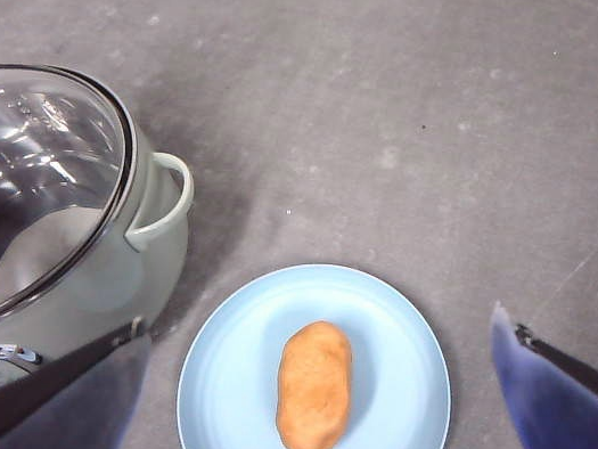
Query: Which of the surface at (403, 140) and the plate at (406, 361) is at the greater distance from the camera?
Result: the surface at (403, 140)
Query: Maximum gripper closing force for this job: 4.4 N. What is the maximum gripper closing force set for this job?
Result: The maximum gripper closing force is 4.4 N.
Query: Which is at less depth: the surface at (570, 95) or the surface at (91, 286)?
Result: the surface at (91, 286)
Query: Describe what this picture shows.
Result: A gripper's two fingers reach in over a grey surface holding a light blue plate with an orange-brown potato-like item on it, next to a pale pot-like container with a handle.
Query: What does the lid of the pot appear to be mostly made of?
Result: Clear glass or plastic
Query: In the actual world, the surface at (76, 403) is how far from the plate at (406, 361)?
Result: 328 millimeters
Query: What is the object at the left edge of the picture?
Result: It is a pale pot-like container with a side handle and a dark rim.
